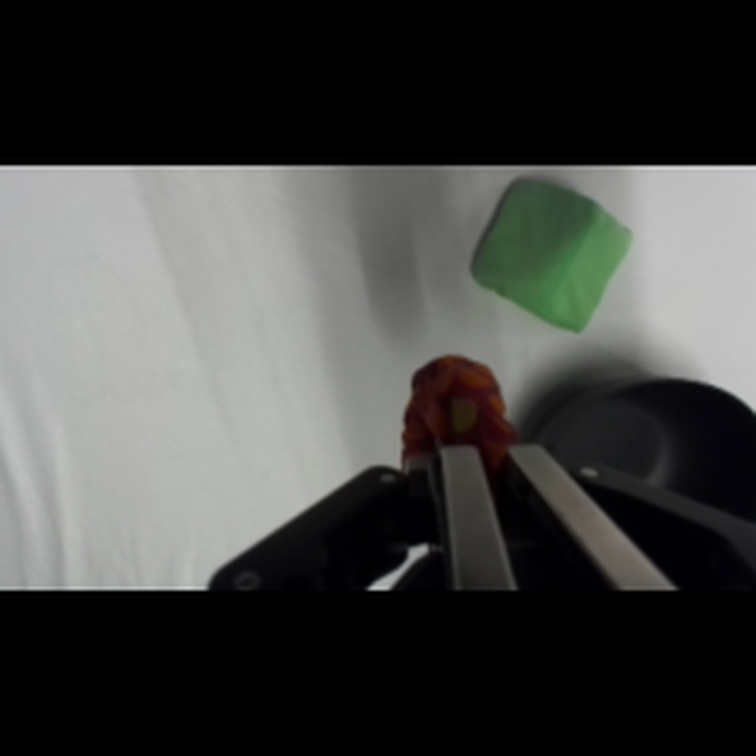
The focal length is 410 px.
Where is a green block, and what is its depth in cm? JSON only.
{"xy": [548, 251], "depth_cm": 27.6}
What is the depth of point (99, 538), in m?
0.393
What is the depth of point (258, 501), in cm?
37.8
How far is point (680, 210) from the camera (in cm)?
30.4
